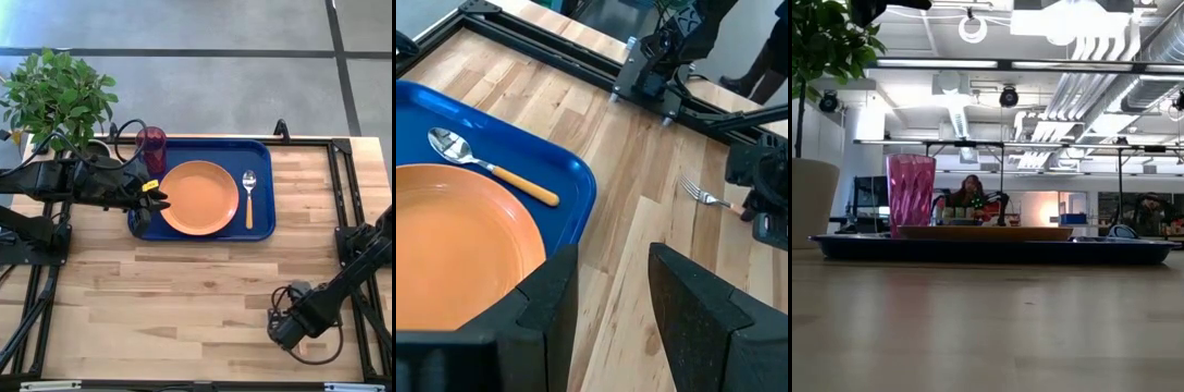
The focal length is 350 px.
Operator: Is the plate at x=398, y=245 on the left or right of the gripper as seen in the photo?
Robot: left
Operator: How far ahead along the tool axis is the plate at x=398, y=245 from the TCP?
Robot: roughly 24.9 cm
